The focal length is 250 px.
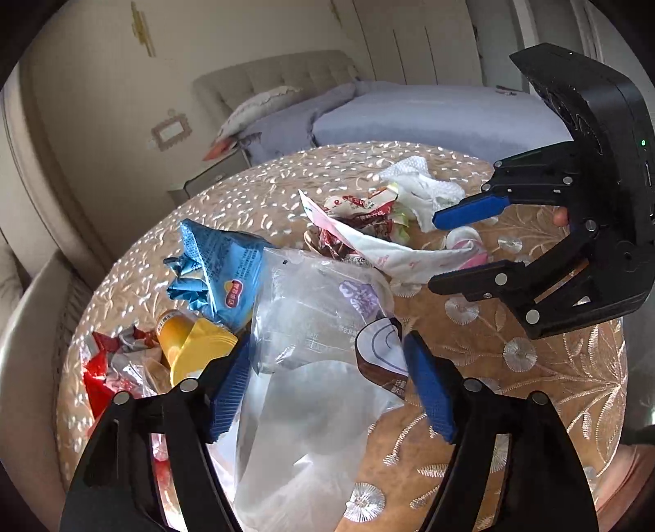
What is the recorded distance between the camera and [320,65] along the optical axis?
186.8 centimetres

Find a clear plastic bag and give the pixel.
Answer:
(310, 348)

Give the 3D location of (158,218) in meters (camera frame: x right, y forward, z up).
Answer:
(-1.139, 1.381, 0.372)

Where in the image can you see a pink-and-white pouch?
[385,249]

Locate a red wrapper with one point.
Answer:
(102, 368)

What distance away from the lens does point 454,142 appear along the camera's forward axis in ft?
2.333

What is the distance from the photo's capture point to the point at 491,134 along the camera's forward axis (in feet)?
2.006

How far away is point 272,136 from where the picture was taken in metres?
1.210

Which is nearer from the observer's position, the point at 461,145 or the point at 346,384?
the point at 346,384

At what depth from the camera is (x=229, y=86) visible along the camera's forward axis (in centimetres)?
134.0

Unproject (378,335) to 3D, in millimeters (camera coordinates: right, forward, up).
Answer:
(19, 94, -24)

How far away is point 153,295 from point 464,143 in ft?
3.093

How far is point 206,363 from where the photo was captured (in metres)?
0.131

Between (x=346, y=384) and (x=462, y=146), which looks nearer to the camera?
(x=346, y=384)

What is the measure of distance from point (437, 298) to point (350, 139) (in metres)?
1.001

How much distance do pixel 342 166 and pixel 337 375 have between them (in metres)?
0.370

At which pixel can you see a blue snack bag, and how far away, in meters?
(221, 269), 0.168 meters

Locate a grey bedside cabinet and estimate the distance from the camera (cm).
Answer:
(213, 172), 130.4 cm

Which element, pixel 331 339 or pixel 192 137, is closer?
pixel 331 339

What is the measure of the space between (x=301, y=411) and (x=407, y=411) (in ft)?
0.216

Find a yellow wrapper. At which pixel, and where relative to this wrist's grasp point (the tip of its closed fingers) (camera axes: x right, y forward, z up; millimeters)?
(192,343), offset (-76, -7, -5)

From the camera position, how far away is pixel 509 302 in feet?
0.333

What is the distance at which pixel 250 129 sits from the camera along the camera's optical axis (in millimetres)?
1319
